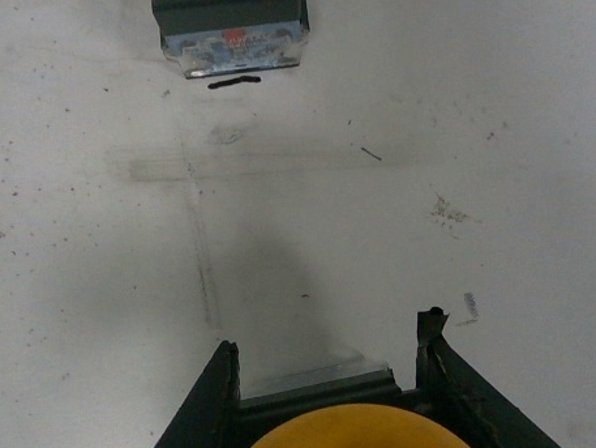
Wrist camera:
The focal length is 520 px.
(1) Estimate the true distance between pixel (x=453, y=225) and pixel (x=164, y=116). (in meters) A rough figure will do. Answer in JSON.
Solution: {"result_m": 0.08}
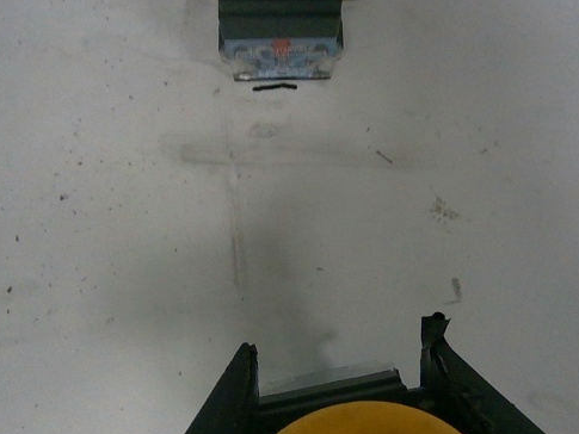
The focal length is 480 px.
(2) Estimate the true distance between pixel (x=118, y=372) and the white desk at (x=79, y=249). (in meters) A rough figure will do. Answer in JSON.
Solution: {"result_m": 0.04}
